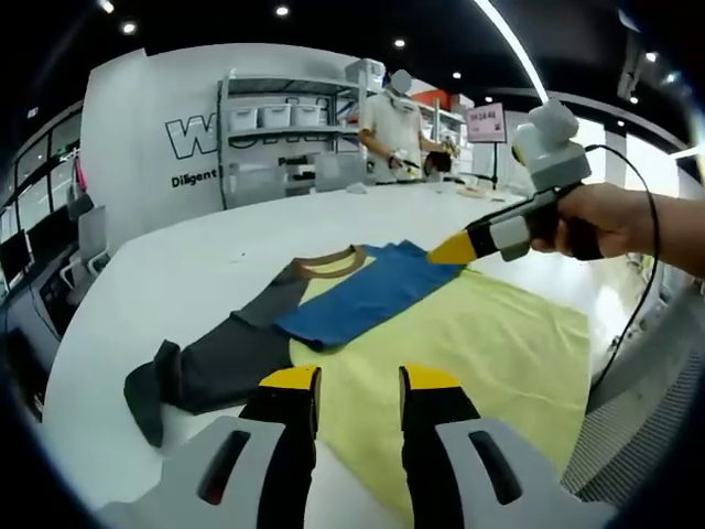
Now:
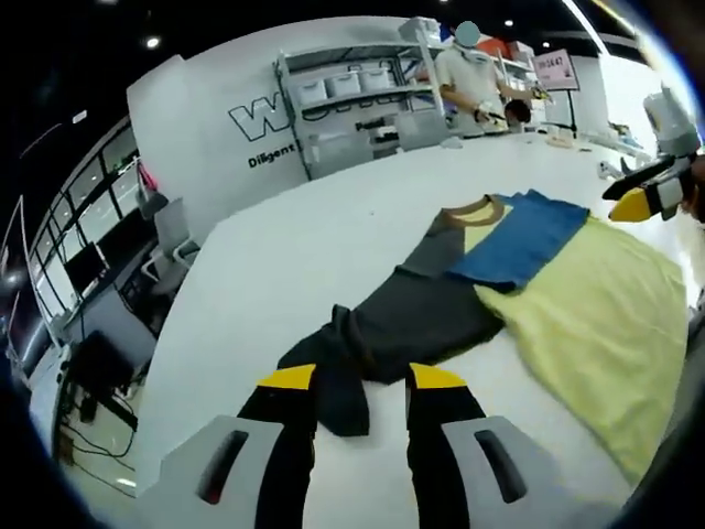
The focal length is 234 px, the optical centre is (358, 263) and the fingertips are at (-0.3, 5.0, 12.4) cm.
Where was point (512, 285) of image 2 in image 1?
[321, 345]
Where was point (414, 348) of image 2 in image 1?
[214, 390]
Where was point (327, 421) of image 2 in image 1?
[143, 431]
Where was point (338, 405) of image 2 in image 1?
[142, 421]
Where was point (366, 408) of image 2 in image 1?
[161, 428]
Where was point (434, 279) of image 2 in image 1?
[260, 329]
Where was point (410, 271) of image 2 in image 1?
[241, 319]
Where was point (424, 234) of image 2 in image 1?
[270, 282]
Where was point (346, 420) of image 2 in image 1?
[149, 433]
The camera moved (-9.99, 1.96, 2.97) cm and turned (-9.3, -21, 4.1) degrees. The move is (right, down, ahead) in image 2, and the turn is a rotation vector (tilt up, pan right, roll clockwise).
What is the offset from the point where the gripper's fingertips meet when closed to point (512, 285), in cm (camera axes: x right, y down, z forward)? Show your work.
In image 1: (321, 345)
Lens distortion: too large to triangulate
Estimated depth ~ 19.4 cm
Right of the camera ~ 15.3 cm
Down from the camera ~ 2.2 cm
From the fingertips = (right, down, depth) - fingertips = (15.3, 2.2, 19.4) - (-0.3, 5.0, 12.4) = (15.6, -2.8, 7.0) cm
Between the fingers? no
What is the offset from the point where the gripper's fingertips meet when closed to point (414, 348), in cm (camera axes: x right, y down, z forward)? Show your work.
In image 1: (214, 390)
Lens distortion: too large to triangulate
Estimated depth ~ 18.4 cm
Right of the camera ~ 4.8 cm
Down from the camera ~ 7.1 cm
From the fingertips = (right, down, depth) - fingertips = (4.8, 7.1, 18.4) - (-0.3, 5.0, 12.4) = (5.1, 2.1, 6.0) cm
Between the fingers? no
